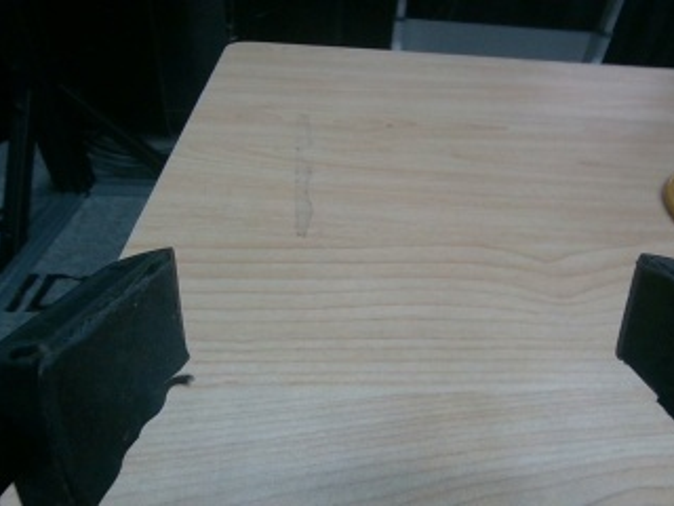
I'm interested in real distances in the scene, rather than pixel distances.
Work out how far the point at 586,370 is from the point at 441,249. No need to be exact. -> 84 millimetres.
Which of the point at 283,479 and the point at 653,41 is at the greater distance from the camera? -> The point at 653,41.
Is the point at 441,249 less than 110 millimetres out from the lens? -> No.
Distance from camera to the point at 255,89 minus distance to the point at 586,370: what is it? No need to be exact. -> 210 millimetres.
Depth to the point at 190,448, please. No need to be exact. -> 142 millimetres.
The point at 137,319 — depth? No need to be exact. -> 75 millimetres.
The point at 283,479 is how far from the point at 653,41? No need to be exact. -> 2651 millimetres.
